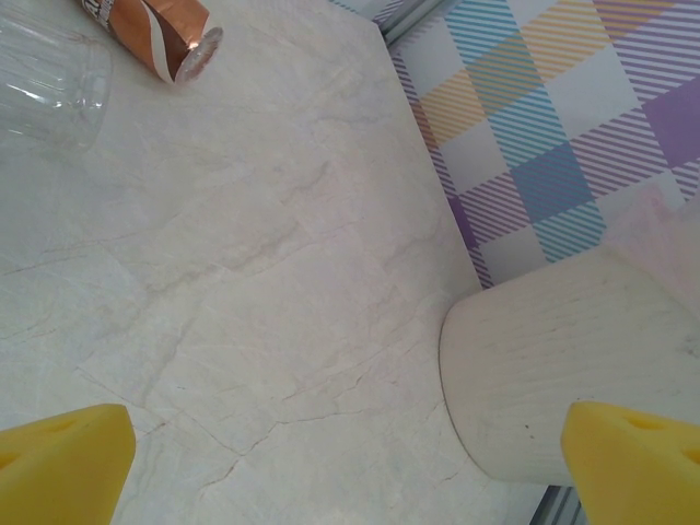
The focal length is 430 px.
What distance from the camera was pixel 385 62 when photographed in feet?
2.083

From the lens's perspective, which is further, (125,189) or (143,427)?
(125,189)

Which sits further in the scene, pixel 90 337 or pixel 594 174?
pixel 594 174

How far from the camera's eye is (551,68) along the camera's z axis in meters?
0.583

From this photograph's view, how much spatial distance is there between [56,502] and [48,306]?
19.7 cm

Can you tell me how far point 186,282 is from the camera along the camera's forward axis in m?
0.293

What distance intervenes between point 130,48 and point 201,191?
110 mm

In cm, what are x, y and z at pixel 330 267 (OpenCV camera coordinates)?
(-1.2, 0.3, 40.0)

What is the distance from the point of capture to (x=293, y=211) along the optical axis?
1.282 feet

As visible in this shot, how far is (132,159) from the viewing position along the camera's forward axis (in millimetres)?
295

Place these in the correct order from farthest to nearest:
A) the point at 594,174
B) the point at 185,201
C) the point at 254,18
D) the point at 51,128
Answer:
1. the point at 594,174
2. the point at 254,18
3. the point at 185,201
4. the point at 51,128

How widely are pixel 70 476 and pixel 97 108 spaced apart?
23.0cm

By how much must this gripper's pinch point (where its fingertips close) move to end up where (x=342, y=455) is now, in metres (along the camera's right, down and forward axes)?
(-0.002, 0.116, 0.244)

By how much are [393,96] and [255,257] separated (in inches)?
15.22

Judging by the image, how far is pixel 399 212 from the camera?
52.0cm

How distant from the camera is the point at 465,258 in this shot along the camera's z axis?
23.81 inches

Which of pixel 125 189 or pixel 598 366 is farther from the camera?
pixel 598 366

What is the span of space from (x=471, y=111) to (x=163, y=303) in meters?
0.563

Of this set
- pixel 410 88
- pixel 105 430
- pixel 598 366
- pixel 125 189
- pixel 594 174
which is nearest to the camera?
pixel 105 430

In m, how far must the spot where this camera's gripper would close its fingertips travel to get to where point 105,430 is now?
0.048

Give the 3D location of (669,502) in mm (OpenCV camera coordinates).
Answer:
(50, 36, 65)

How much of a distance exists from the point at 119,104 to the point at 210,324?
0.169 metres

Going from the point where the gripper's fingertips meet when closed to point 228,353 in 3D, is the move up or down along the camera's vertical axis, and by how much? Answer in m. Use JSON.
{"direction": "down", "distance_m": 0.027}

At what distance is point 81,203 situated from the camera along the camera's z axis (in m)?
0.261

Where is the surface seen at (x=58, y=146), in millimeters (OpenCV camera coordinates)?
(-176, -73, 262)

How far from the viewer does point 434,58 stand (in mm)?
686

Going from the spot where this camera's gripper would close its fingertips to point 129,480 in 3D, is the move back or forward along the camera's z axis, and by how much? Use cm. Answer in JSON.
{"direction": "forward", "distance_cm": 13.7}
